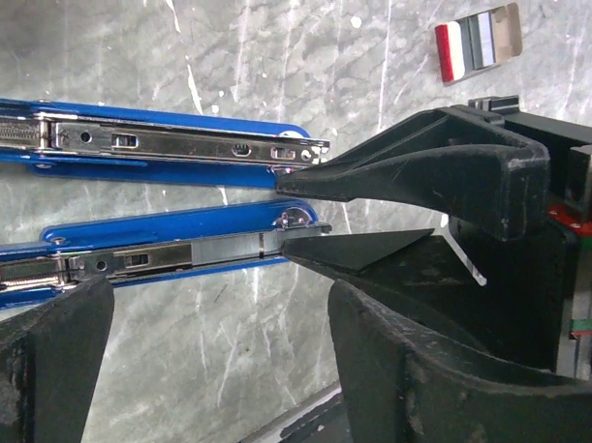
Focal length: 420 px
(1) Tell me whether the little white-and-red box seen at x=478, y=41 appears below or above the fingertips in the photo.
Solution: above
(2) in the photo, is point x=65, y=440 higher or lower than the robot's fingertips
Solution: lower
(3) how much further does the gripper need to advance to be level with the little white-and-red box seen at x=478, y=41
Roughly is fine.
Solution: about 21 centimetres
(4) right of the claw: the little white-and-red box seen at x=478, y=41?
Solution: yes
